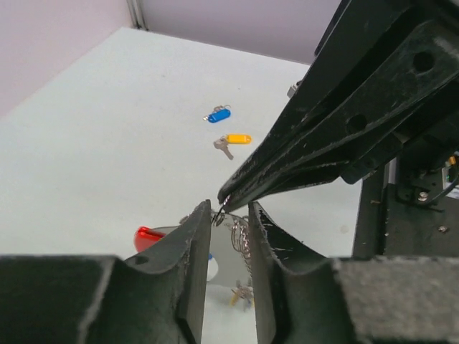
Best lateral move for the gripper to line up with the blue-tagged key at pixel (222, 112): left.
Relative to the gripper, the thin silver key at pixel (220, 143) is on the left.
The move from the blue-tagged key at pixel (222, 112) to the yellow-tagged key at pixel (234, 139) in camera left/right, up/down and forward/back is 0.024 meters right, 0.059 meters down and 0.045 meters back.
